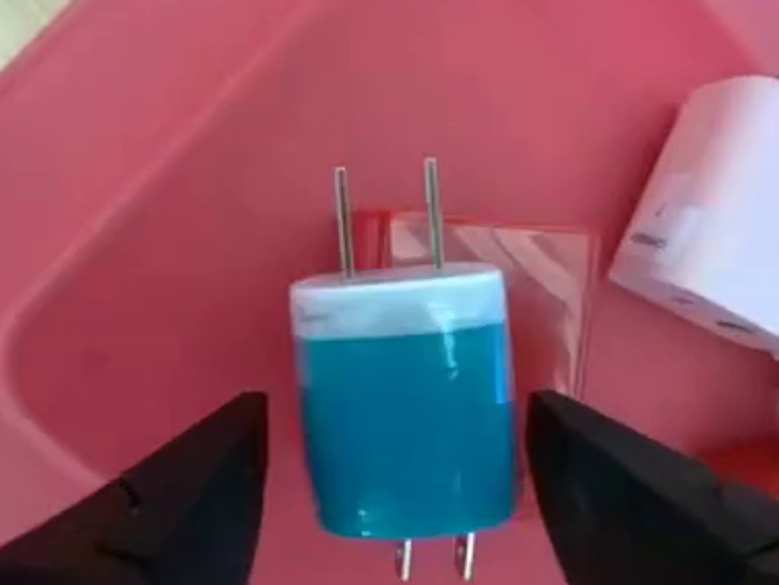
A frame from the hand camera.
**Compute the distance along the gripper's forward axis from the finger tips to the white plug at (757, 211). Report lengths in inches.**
approximately 1.1 inches

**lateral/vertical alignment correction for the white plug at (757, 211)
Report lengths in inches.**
right 2.7 inches, up 1.1 inches

